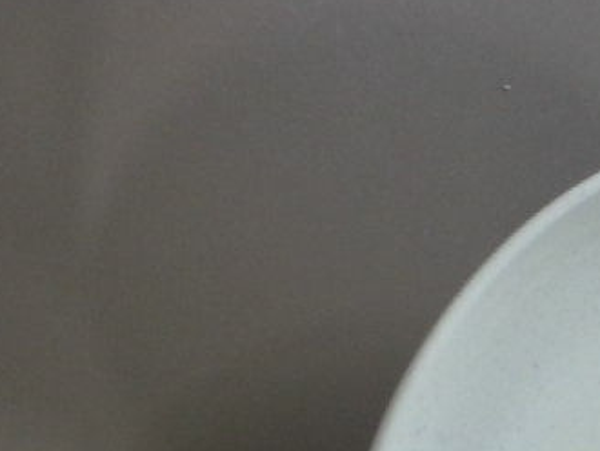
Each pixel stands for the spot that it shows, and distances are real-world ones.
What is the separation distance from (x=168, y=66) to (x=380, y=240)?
0.082m

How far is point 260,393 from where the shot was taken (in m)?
0.243

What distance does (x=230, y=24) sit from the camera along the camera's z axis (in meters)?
0.247

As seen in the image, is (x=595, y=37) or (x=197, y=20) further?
(x=595, y=37)

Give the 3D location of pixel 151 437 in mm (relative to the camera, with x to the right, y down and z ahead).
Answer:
(-41, 58, 231)

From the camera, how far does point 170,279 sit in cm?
23.6

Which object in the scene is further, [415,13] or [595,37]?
[595,37]

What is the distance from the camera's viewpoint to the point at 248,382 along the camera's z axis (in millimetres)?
242

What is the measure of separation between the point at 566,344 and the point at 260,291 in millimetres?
89

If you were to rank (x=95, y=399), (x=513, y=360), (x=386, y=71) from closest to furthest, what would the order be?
(x=513, y=360)
(x=95, y=399)
(x=386, y=71)

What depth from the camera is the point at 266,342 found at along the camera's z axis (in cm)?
24.4

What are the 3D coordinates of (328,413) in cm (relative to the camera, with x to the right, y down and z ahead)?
(0.8, 5.5, 24.9)

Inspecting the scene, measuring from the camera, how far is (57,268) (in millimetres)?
226

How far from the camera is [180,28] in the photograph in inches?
9.51

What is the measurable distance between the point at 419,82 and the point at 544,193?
56 mm

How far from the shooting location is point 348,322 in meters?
0.253

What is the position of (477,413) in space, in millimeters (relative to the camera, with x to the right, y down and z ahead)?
(38, 40, 182)

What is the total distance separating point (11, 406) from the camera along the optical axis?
0.220 meters

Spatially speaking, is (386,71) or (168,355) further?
(386,71)

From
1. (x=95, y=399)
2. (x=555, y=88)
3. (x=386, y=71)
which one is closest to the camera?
(x=95, y=399)

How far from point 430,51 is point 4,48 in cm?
12.8

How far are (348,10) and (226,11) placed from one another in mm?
39

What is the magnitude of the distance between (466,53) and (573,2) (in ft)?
0.153
